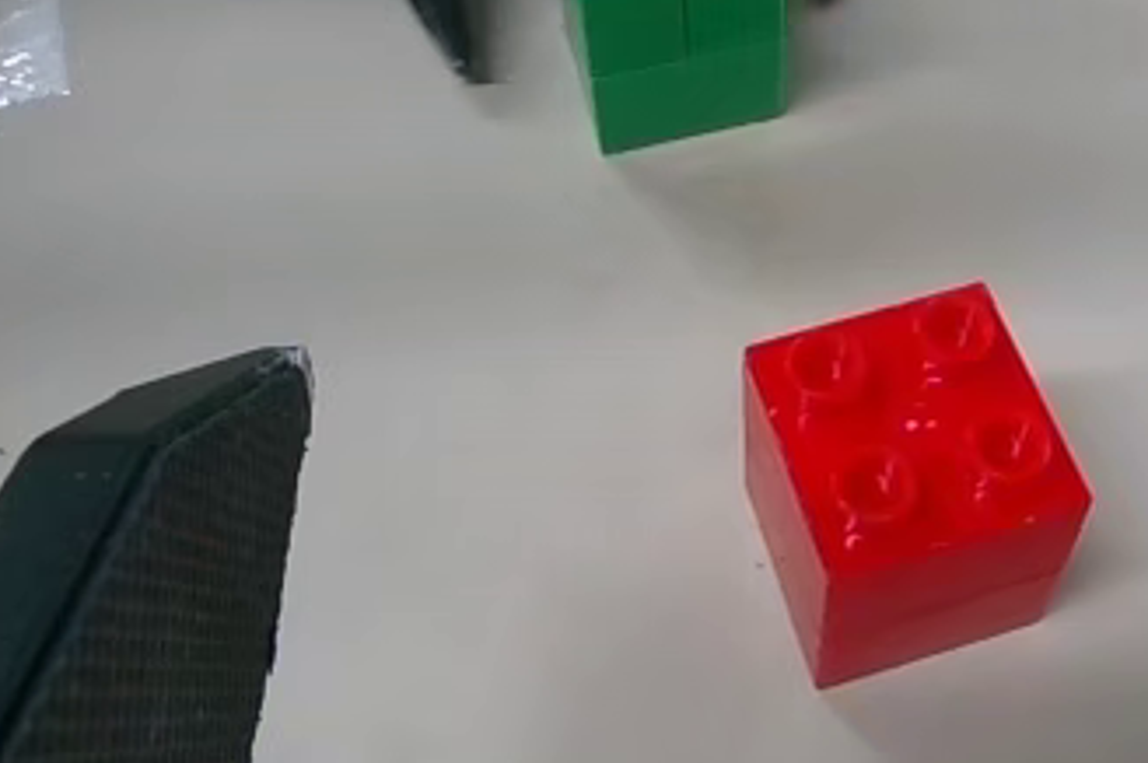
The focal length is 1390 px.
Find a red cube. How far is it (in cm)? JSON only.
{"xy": [915, 477], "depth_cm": 14.8}
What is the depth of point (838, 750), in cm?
16.7
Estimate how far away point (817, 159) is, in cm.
22.1
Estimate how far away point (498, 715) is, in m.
0.173
